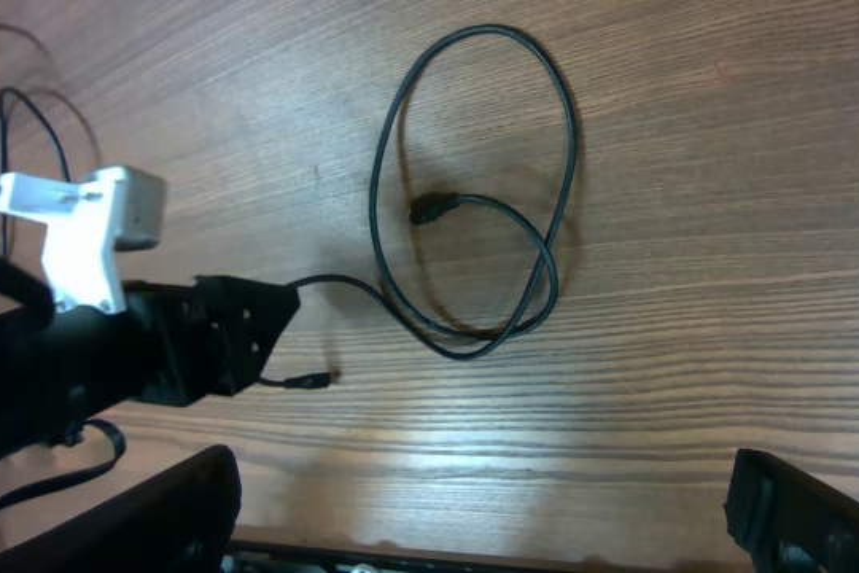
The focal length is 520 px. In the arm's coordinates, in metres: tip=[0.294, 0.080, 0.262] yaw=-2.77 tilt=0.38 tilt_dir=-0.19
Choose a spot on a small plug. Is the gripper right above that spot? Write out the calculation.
Small plug: pixel (431, 204)
Where the gripper would land: (623, 249)
Offset right in the picture ≈ -0.142 m
Offset up in the picture ≈ 0.025 m
Picture right, in the arm's axes = (cos(yaw), sin(yaw)) = (cos(-2.77), sin(-2.77)) = (-0.932, -0.363)
Picture up, in the arm's axes = (-sin(yaw), cos(yaw)) = (0.363, -0.932)
Move = offset right × picture right + offset up × picture up = -0.142 × (-0.932, -0.363) + 0.025 × (0.363, -0.932) = (0.141, 0.028) m
Goal = tip + move = (0.294, 0.080) + (0.141, 0.028) = (0.435, 0.108) m
Length of the move = √(0.141² + 0.028²) = 0.144 m
Lined up (within 0.02 m)? 0.144 ≥ 0.02, so no
